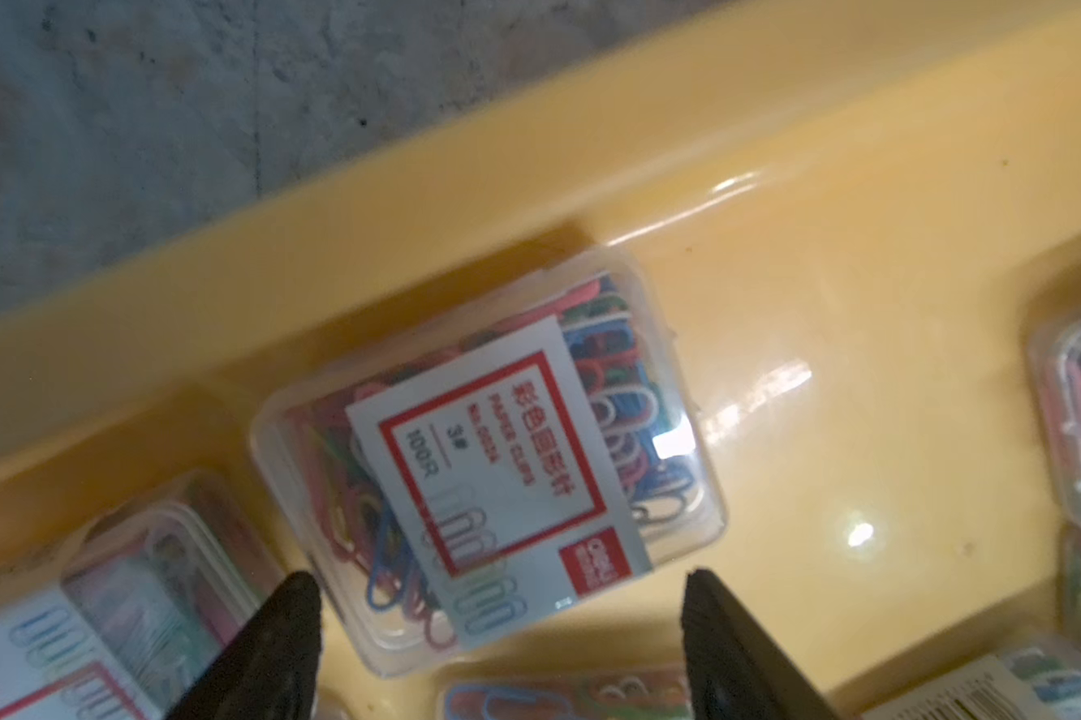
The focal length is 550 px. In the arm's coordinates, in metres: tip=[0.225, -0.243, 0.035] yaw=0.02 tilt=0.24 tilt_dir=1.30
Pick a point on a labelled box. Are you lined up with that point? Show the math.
Labelled box: at (490, 460)
Spot straight below the gripper: (500, 590)
Offset right in the image ≈ -0.002 m
Offset up in the image ≈ 0.024 m
Image right, in the arm's axes = (cos(yaw), sin(yaw)) = (cos(0.02), sin(0.02)) = (1.000, 0.020)
Image up, in the arm's axes = (-sin(yaw), cos(yaw)) = (-0.020, 1.000)
Move = offset right * image right + offset up * image up = -0.002 * (1.000, 0.020) + 0.024 * (-0.020, 1.000) = (-0.002, 0.024) m
New position = tip + move = (0.225, -0.243) + (-0.002, 0.024) = (0.223, -0.219) m
Distance to move = sqrt((-0.002)^2 + 0.024^2) = 0.024 m
Lined up (within 0.02 m)? 0.024 >= 0.02, so no
